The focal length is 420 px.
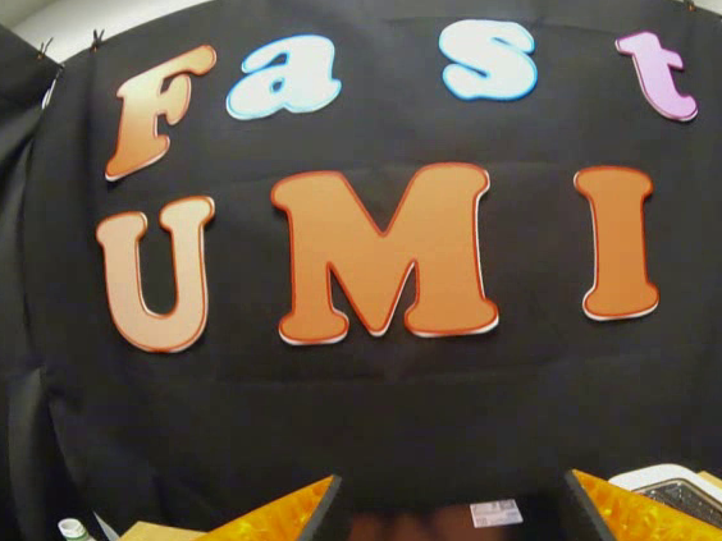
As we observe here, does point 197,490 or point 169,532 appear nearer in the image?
point 169,532

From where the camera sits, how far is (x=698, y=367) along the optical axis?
56.7 centimetres

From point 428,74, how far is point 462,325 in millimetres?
518

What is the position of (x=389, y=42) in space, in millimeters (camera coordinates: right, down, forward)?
(29, -511, 706)

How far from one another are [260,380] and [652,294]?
69.2 centimetres

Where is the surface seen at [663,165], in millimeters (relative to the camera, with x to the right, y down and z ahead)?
(550, -248, 618)

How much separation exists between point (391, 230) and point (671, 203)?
1.704 feet

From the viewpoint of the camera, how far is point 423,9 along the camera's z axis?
712 mm

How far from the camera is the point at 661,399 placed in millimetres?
571

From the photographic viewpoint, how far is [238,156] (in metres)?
0.708

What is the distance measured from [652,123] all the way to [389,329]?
678 millimetres

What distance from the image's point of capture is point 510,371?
61.2 cm

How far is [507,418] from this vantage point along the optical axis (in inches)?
23.73

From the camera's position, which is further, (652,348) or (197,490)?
(197,490)

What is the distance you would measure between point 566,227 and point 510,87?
31.8 cm

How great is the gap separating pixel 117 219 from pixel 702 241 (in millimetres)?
1130

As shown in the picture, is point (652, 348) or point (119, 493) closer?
point (652, 348)

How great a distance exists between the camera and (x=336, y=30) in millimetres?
725

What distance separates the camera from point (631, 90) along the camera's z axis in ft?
2.106

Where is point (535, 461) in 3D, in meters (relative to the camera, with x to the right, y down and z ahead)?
(0.280, 0.365, 0.586)

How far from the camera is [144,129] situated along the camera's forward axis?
754mm
